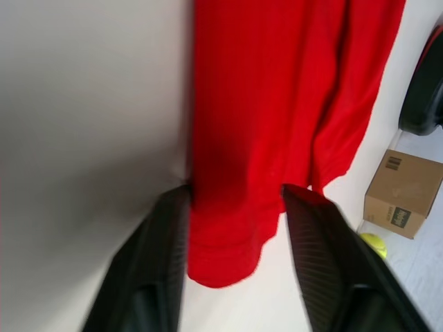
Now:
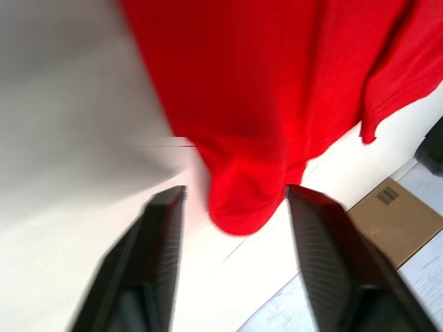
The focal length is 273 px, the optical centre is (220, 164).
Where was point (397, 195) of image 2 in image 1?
[400, 160]
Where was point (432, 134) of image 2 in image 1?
[404, 106]
